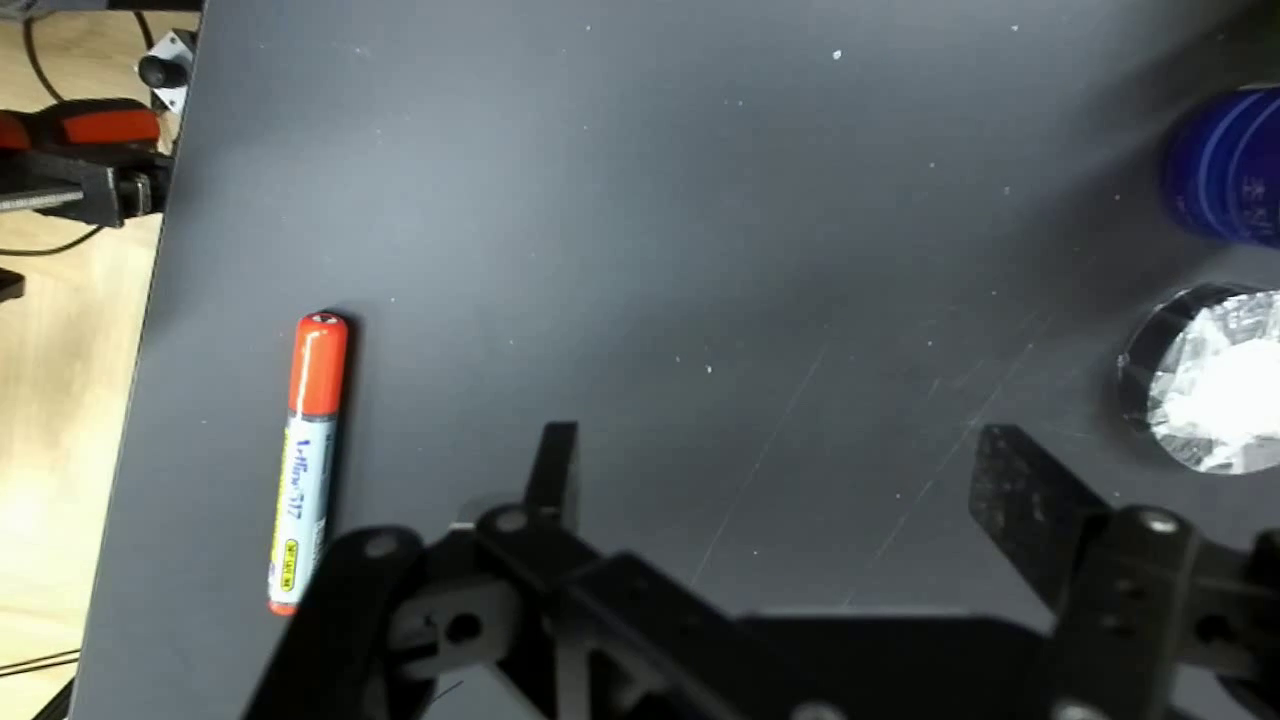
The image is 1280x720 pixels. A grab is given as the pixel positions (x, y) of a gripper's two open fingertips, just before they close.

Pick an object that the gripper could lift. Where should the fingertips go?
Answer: [[265, 458], [360, 478]]

